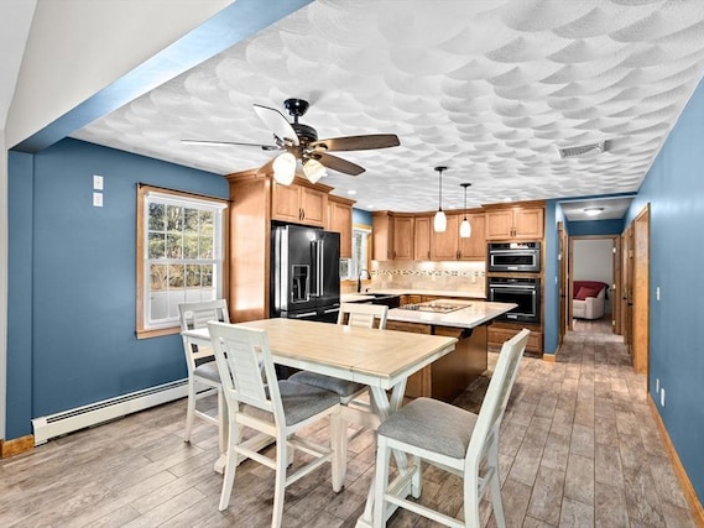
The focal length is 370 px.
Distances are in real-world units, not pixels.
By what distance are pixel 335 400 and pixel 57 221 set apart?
2.64 metres

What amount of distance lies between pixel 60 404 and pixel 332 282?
2897mm

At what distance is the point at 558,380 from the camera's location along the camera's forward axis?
177 inches

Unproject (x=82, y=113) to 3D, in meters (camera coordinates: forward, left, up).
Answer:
(2.00, 1.46, 0.82)

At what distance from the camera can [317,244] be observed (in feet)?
14.7

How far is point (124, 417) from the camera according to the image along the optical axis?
3285mm

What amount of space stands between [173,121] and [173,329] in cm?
206

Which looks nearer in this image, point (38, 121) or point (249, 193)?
point (38, 121)

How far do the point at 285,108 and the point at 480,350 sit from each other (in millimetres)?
3574

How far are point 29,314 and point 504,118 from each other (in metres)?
3.74

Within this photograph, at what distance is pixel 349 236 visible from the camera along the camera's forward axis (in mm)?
5621

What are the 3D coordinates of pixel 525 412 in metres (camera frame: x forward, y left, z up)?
(3.48, -1.61, -1.38)

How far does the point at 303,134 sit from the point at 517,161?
2.34 m

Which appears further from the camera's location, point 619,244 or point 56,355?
point 619,244

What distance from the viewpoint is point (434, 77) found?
2.03m

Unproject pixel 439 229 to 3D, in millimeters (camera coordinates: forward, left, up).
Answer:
(4137, -974, 385)

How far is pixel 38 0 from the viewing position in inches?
88.3

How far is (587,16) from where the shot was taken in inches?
60.1

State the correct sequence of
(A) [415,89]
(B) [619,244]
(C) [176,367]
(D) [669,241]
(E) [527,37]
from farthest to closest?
1. (B) [619,244]
2. (C) [176,367]
3. (D) [669,241]
4. (A) [415,89]
5. (E) [527,37]

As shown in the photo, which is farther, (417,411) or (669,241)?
(669,241)

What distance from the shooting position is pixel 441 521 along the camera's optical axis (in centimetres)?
158

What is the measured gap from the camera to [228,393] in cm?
204

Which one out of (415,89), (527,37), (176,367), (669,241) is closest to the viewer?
(527,37)
